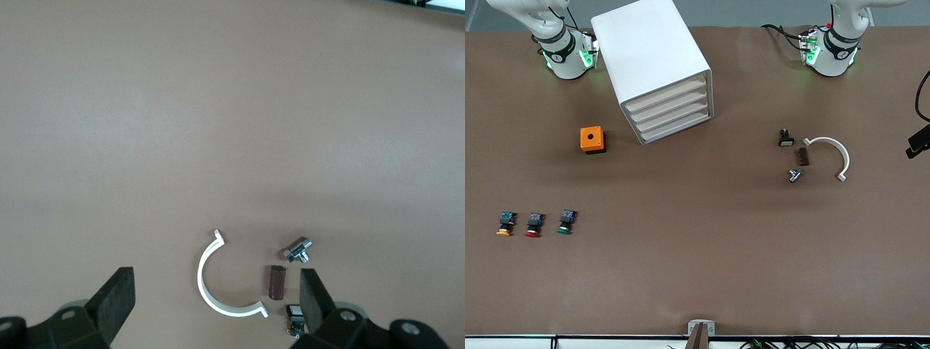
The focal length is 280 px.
side offset from the jaws to the metal fitting at (x=299, y=249)	Right: 13.7 centimetres
the brown block at (x=276, y=283) offset from gripper (L/R)	Right: 9.1 centimetres
the metal fitting at (x=299, y=249) forward offset from fingertips along the approach axis	38.1 centimetres
fingertip approach offset of the brown block at (x=276, y=283)	37.2 centimetres
